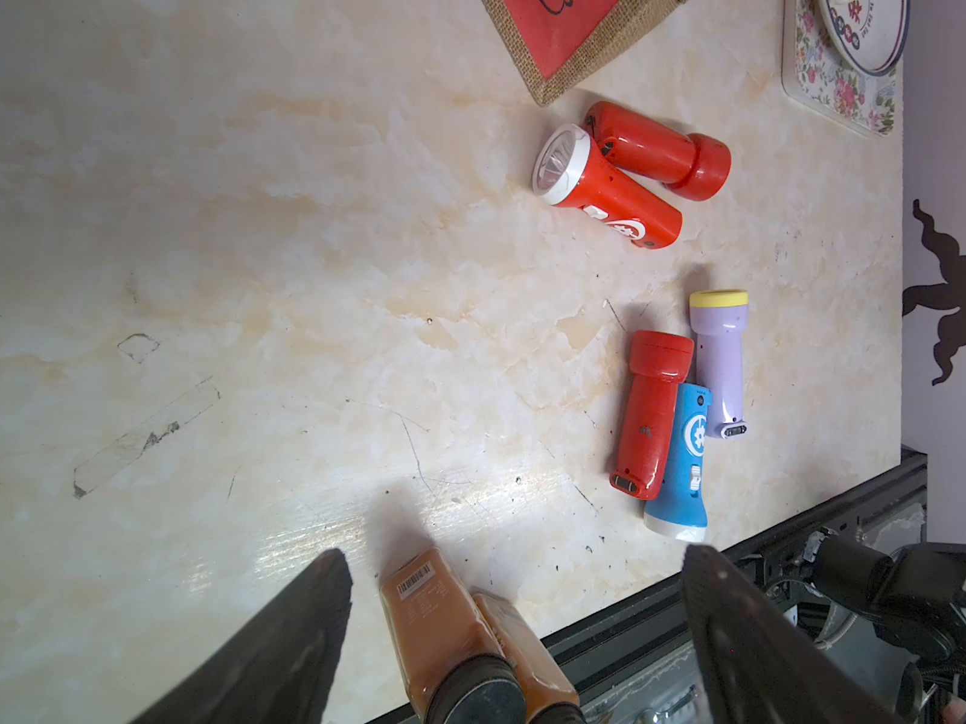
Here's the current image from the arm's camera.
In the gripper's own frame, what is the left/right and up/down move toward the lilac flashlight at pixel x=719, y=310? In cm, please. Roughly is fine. right 17, down 4
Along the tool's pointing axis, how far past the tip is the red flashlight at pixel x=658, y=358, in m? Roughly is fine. 0.21
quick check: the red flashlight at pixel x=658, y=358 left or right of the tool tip right
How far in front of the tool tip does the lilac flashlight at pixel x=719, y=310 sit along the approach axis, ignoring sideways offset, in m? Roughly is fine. 0.25
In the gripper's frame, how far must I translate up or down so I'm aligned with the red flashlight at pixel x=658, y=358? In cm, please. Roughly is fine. down 6
